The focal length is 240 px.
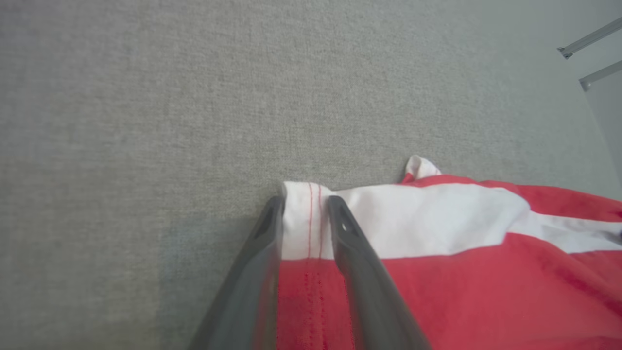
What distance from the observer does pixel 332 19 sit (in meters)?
0.151

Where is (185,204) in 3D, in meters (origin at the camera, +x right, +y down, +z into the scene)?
(-0.048, 0.014, 0.092)

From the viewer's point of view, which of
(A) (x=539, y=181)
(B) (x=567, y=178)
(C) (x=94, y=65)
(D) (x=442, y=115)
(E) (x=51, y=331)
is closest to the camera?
(E) (x=51, y=331)

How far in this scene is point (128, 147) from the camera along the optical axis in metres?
0.090

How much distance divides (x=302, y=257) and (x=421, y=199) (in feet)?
0.212

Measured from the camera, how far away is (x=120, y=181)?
0.086 metres

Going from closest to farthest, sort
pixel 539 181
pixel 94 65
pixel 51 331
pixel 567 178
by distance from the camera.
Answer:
pixel 51 331 → pixel 94 65 → pixel 539 181 → pixel 567 178

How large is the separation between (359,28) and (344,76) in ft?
0.147

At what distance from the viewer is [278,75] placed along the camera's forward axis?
124 mm

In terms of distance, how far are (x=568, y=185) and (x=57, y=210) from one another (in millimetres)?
389

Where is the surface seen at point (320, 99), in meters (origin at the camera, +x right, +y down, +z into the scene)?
(0.006, -0.037, 0.130)

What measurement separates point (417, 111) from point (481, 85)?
9.9 centimetres

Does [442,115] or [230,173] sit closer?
[230,173]

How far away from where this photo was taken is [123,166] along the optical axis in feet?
0.287

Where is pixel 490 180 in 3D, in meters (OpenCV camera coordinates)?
(0.134, 0.008, 0.174)

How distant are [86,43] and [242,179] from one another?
0.273 feet

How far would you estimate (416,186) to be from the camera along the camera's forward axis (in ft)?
0.418

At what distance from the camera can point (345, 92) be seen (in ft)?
0.454

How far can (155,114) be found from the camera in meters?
0.096

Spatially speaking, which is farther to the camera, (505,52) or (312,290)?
(505,52)

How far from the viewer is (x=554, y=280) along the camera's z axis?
14.8 cm

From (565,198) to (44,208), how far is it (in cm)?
30.3
